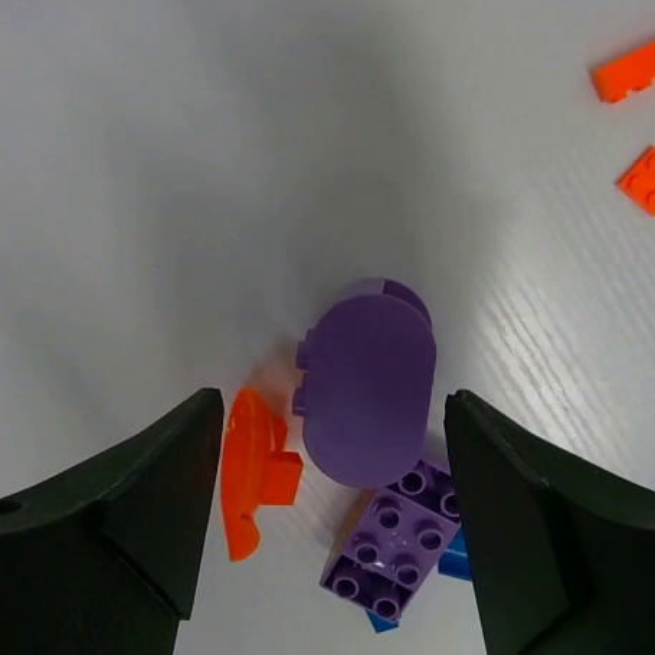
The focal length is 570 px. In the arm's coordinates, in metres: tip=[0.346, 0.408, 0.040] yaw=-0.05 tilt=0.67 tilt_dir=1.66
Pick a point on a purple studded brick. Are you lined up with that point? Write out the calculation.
Purple studded brick: at (363, 396)
Going straight down, the gripper lands at: (341, 373)
Offset right in the picture: about 0.006 m
Offset up in the picture: about -0.007 m
Picture right, in the arm's axes = (cos(yaw), sin(yaw)) = (cos(-0.05), sin(-0.05)) = (0.999, -0.050)
Picture up, in the arm's axes = (-sin(yaw), cos(yaw)) = (0.050, 0.999)
Move = offset right * picture right + offset up * picture up = 0.006 * (0.999, -0.050) + (-0.007) * (0.050, 0.999) = (0.006, -0.007) m
Goal = tip + move = (0.346, 0.408) + (0.006, -0.007) = (0.352, 0.401) m
Distance to move = sqrt(0.006^2 + (-0.007)^2) = 0.009 m
Lined up (within 0.02 m)? 0.009 < 0.02, so yes
